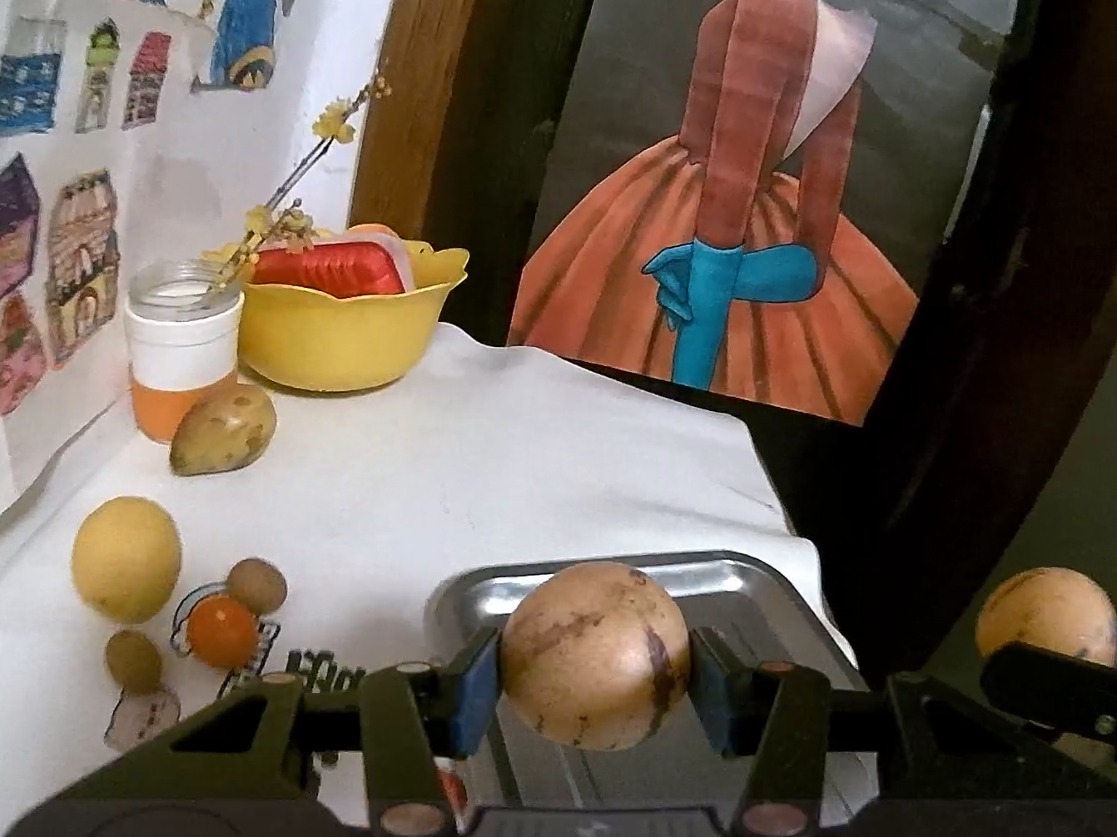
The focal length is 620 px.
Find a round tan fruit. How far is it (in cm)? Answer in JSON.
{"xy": [595, 648], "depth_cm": 12.7}
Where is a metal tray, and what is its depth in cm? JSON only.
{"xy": [734, 591], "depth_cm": 36.0}
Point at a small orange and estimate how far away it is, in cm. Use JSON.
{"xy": [220, 626], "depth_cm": 22.3}
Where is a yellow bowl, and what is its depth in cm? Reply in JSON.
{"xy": [308, 340], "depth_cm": 38.7}
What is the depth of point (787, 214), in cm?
76.3
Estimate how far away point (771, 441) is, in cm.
97.1
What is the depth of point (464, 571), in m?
0.331
